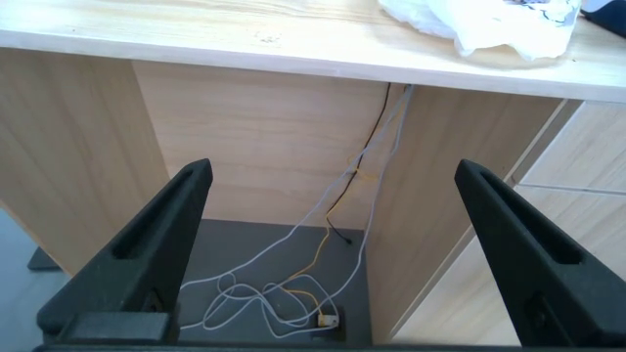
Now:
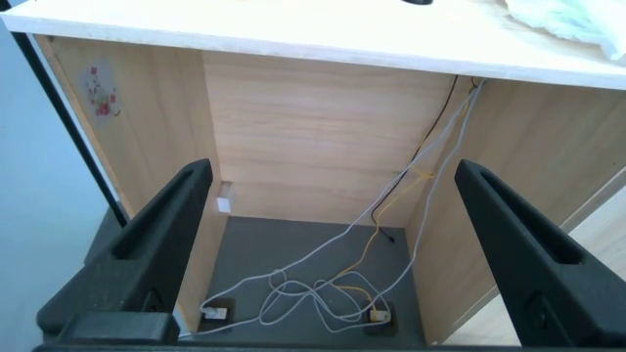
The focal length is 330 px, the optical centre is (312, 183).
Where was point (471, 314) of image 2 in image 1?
[404, 321]
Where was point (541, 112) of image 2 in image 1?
[456, 112]
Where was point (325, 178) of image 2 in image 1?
[274, 179]
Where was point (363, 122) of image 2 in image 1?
[303, 122]
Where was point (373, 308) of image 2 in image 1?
[319, 312]
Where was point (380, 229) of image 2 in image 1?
[335, 230]
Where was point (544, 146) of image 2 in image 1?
[457, 147]
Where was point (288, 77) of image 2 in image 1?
[219, 76]
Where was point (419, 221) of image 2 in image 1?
[371, 223]
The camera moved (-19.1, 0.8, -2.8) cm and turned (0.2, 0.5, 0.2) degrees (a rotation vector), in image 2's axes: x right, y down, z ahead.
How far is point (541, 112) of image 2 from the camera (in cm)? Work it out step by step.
Same point in image 1: (456, 112)
Lens distortion: small
Corrected for the turn = (456, 112) rotated by (-0.2, -0.5, -0.2) degrees = (452, 113)
Parallax in x = 452 - 541 = -89 px
Pixels from centre = 452 - 312 = 140 px
Depth = (focal length · move right - pixels from centre · move ahead) / parallax = (330 · (-19.1) - 140 · (-2.8)) / (-89) = (-6303 - (-392)) / (-89) = -5911 / (-89) = 66.4 cm
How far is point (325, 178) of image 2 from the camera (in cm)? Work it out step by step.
Same point in image 1: (274, 179)
Lens distortion: small
Corrected for the turn = (274, 179) rotated by (-0.2, -0.5, -0.2) degrees = (271, 180)
Parallax in x = 271 - 325 = -54 px
Pixels from centre = 271 - 312 = -41 px
Depth = (focal length · move right - pixels from centre · move ahead) / parallax = (330 · (-19.1) - (-41) · (-2.8)) / (-54) = (-6303 - 114.8) / (-54) = -6417.8 / (-54) = 118.8 cm
